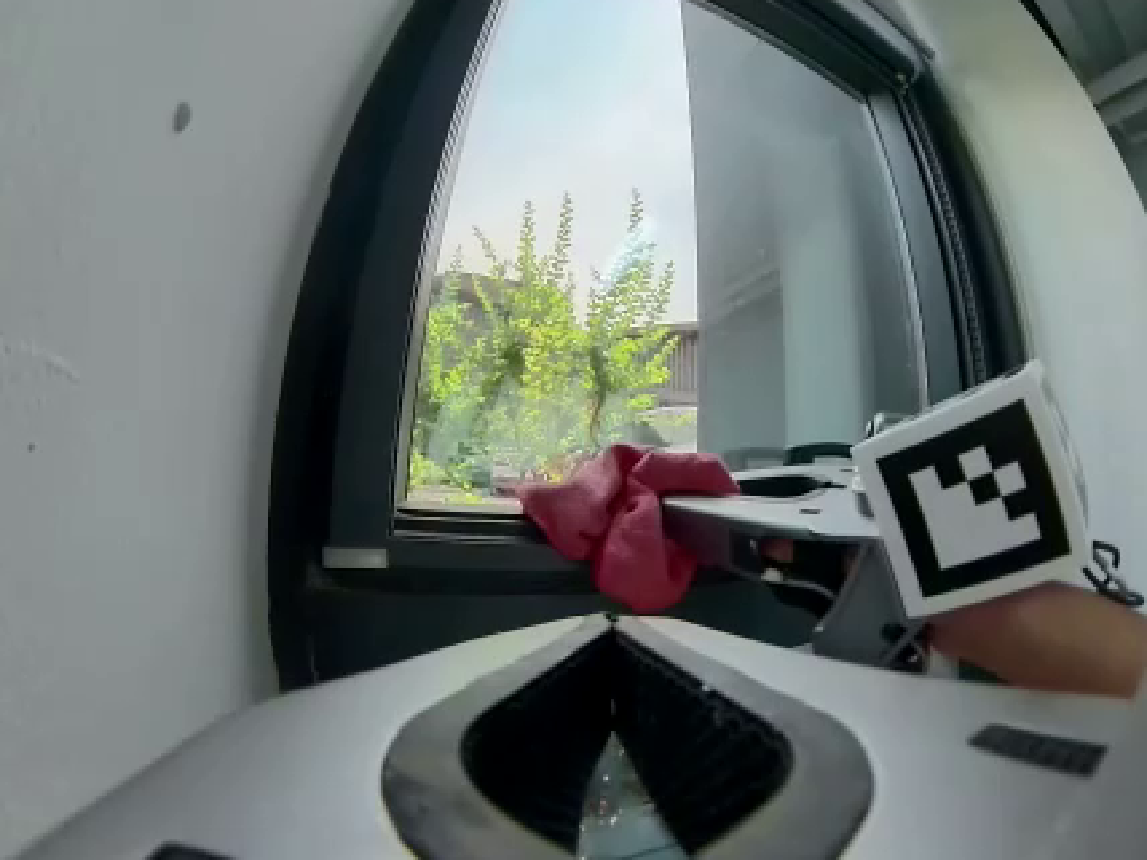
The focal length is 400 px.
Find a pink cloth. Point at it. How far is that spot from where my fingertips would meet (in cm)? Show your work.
Where the fingertips would meet: pixel (632, 598), depth: about 11.0 cm
Pink cloth: pixel (606, 518), depth: about 21.1 cm
Forward = object depth - fingertip depth = 21.1 - 11.0 = 10.1 cm
Right of the fingertips: about -0.7 cm
Down from the fingertips: about 0.3 cm
Distance = sqrt(forward^2 + right^2 + down^2) = sqrt(10.1^2 + (-0.7)^2 + 0.3^2) = 10.1 cm
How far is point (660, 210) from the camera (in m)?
0.427
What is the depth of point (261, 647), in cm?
11.7
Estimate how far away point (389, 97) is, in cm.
18.5
